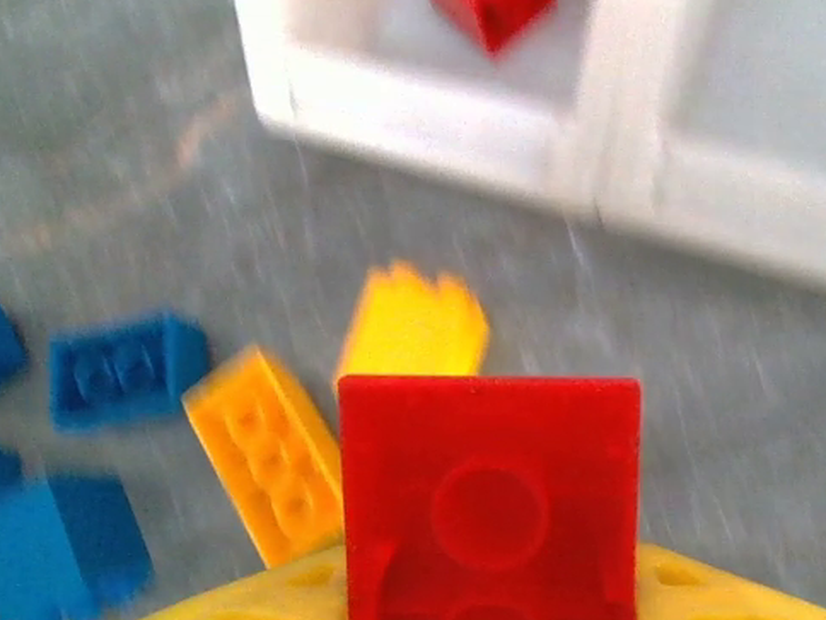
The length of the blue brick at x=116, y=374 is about 2.1 inches.
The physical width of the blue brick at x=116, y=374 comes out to 1.3 inches.
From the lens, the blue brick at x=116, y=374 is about 9.0 inches away.
